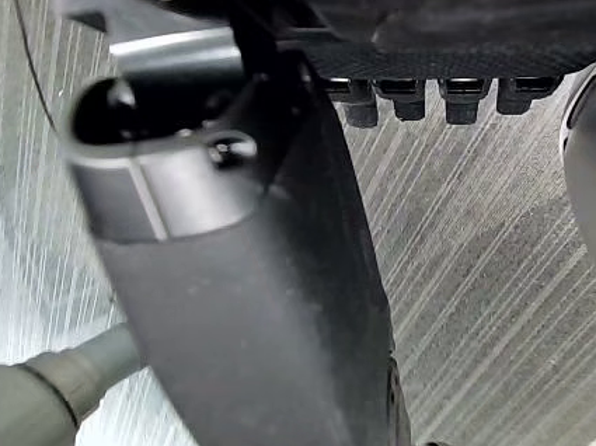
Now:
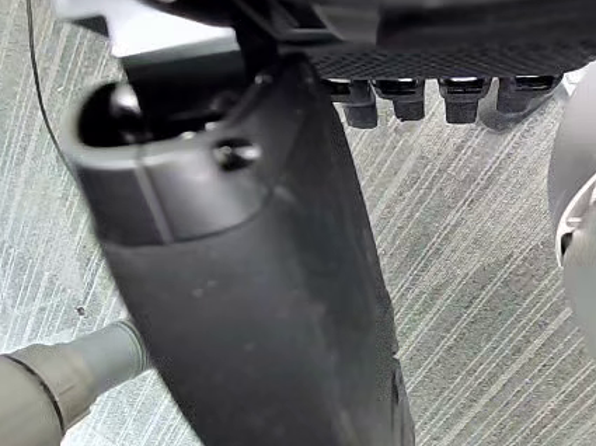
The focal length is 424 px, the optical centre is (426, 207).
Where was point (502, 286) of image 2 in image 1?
[497, 254]
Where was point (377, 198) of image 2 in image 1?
[370, 177]
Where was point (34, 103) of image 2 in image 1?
[39, 108]
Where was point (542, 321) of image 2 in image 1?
[537, 285]
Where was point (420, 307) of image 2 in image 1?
[420, 279]
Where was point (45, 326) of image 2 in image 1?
[82, 315]
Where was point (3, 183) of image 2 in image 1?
[23, 186]
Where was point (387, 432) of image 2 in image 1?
on the gripper
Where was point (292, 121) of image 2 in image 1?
on the gripper
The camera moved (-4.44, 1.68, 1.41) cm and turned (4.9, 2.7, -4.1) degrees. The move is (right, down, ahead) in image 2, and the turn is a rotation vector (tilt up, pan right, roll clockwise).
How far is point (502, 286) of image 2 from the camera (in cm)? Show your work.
Match in image 1: (497, 254)
Lens distortion: small
With the camera's turn undone = (497, 254) rotated by (-4.9, -2.7, 4.1) degrees = (473, 295)
Shift in x = 473 − 502 = -29 px
Pixels from centre = 473 − 426 = 47 px
Depth = (focal length × move right − pixels from centre × move ahead) ÷ shift = (424 × (-4.44) − 47 × 1.41) ÷ (-29) = (-1882.56 − 66.27) ÷ (-29) = -1948.83 ÷ (-29) = 67.2 cm
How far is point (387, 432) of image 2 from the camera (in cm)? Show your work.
Match in image 1: it moves with the camera, so can't triangulate
Depth by eye ≈ 7.8 cm
